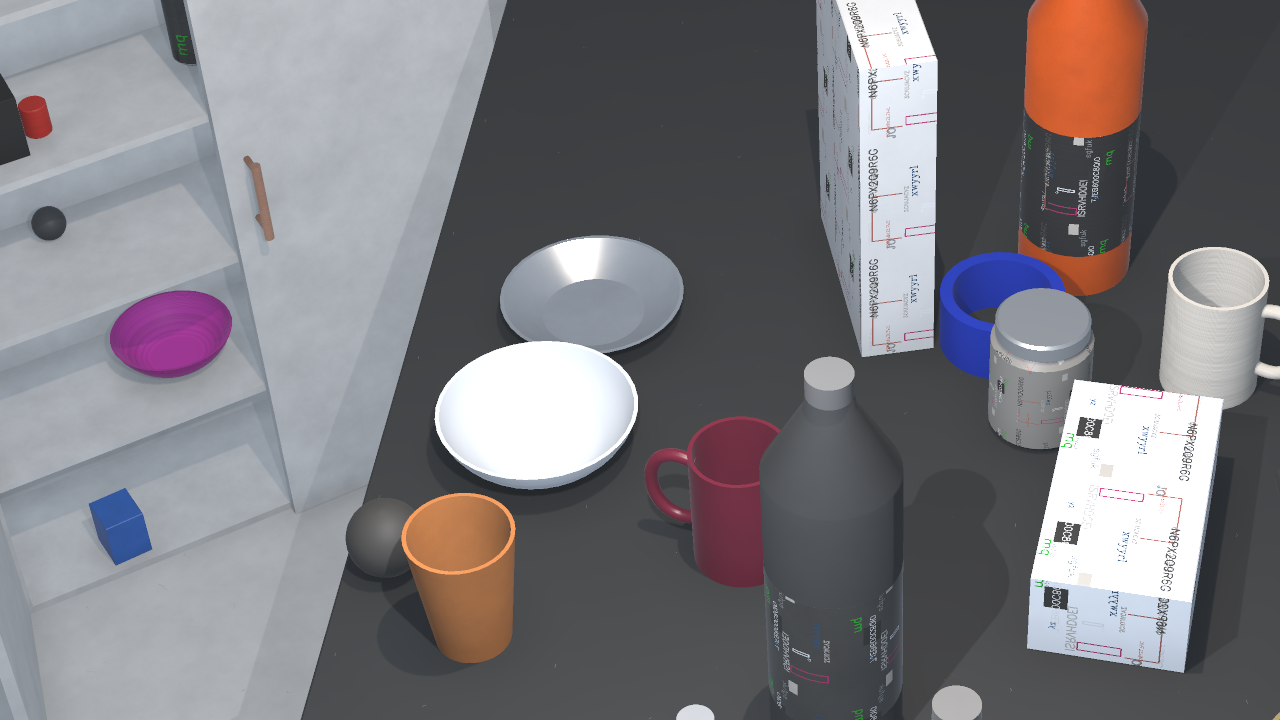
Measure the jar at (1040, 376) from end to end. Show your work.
Physical size ≈ 11.8 cm
Endpoints: (1038, 448), (1044, 288)
Apparent size = √((1044 - 1038)² + (448 - 288)²) = 160 px
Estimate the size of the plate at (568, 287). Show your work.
Physical size ≈ 14.2 cm
Endpoints: (506, 278), (679, 305)
Apparent size = √((679 - 506)² + (305 - 278)²) = 175 px
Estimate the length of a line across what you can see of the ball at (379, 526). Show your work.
Physical size ≈ 5.5 cm
Endpoints: (375, 575), (382, 498)
Apparent size = √((382 - 375)² + (575 - 498)²) = 77 px
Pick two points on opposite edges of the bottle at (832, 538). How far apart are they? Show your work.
Physical size ≈ 8.6 cm
Endpoints: (762, 538), (902, 538)
Apparent size = 902 - 762 = 140 px
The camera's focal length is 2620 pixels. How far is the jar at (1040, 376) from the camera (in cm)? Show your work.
Distance from the camera = focal length × physical size / apparent size = 2620 × 11.8 / 160 = 193.2 cm
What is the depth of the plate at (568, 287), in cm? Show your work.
Distance from the camera = focal length × physical size / apparent size = 2620 × 14.2 / 175 = 212.6 cm
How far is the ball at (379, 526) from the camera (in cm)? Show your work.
Distance from the camera = focal length × physical size / apparent size = 2620 × 5.5 / 77 = 187.1 cm
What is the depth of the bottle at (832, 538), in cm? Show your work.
Distance from the camera = focal length × physical size / apparent size = 2620 × 8.6 / 140 = 160.9 cm
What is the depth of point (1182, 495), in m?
1.787
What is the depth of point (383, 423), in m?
3.225
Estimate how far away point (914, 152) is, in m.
1.894
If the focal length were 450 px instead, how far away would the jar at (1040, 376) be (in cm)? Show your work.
Distance from the camera = focal length × physical size / apparent size = 450 × 11.8 / 160 = 33.2 cm
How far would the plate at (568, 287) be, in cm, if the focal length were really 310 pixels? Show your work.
Distance from the camera = focal length × physical size / apparent size = 310 × 14.2 / 175 = 25.2 cm
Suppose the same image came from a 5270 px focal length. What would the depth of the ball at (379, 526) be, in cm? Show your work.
Distance from the camera = focal length × physical size / apparent size = 5270 × 5.5 / 77 = 376.4 cm
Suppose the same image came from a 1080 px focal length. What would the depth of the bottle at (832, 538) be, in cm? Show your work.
Distance from the camera = focal length × physical size / apparent size = 1080 × 8.6 / 140 = 66.3 cm
